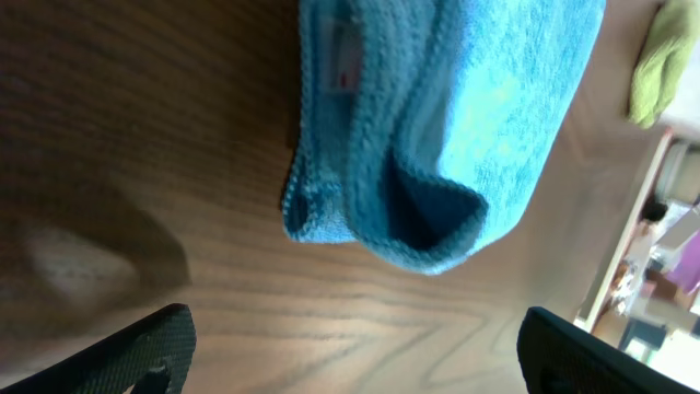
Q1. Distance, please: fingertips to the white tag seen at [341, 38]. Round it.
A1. The gap is 8 centimeters.

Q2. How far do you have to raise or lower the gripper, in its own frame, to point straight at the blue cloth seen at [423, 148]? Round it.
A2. Move the gripper 4 centimeters up.

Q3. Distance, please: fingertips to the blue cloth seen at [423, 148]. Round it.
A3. The gap is 5 centimeters.

